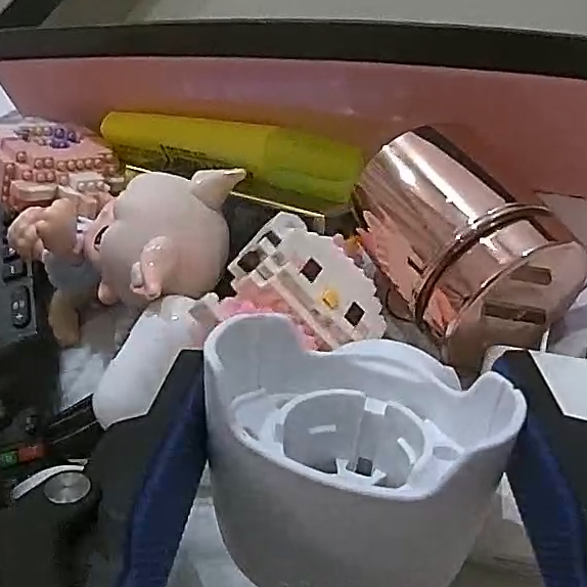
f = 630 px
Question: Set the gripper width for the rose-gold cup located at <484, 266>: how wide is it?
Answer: About 37 mm.

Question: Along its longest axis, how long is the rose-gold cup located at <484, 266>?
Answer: About 65 mm.

